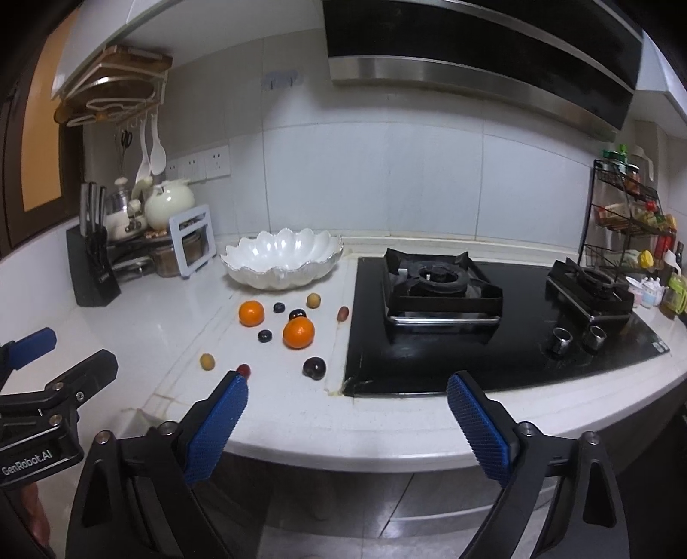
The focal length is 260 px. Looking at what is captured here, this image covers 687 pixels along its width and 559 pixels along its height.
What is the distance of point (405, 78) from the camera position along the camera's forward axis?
43.6 cm

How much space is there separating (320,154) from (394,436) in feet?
2.130

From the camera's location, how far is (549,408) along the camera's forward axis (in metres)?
0.243

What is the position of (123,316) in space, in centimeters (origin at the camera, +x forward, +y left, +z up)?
(44.9, 51.7, -4.8)

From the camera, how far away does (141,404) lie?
0.256 m

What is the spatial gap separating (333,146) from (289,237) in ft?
0.889

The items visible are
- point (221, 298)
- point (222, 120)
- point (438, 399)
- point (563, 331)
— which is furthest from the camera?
point (222, 120)

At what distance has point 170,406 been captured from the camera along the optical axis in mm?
265

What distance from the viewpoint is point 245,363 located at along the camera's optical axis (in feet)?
1.139

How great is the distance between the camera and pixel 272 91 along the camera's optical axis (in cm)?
53.6

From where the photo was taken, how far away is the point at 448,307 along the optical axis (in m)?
0.401

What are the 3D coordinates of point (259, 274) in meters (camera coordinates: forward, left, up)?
(0.471, 0.161, 0.038)

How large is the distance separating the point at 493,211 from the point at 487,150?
176 millimetres

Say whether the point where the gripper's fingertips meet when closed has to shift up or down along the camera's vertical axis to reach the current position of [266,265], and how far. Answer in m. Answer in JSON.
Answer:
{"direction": "up", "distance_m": 0.111}

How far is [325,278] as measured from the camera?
58.7cm

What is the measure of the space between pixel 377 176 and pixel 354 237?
0.176 metres

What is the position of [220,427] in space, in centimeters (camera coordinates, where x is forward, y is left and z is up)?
(7.9, 4.6, -4.8)

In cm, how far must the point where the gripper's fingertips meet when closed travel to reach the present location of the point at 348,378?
19.8

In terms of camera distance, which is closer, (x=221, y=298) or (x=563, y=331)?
(x=563, y=331)

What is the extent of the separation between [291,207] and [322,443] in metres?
0.619

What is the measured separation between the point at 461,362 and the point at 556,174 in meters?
0.706

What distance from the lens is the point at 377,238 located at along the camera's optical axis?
0.708 meters

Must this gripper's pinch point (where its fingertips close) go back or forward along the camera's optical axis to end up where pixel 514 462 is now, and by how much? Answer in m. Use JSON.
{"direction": "back", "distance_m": 0.075}

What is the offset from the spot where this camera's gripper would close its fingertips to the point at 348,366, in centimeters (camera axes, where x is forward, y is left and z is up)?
(20.7, -0.2, -5.5)

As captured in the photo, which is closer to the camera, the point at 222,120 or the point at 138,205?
the point at 138,205

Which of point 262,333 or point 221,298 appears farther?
point 221,298

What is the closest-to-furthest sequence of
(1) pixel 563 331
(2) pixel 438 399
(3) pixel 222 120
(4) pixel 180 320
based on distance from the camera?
(2) pixel 438 399, (1) pixel 563 331, (4) pixel 180 320, (3) pixel 222 120
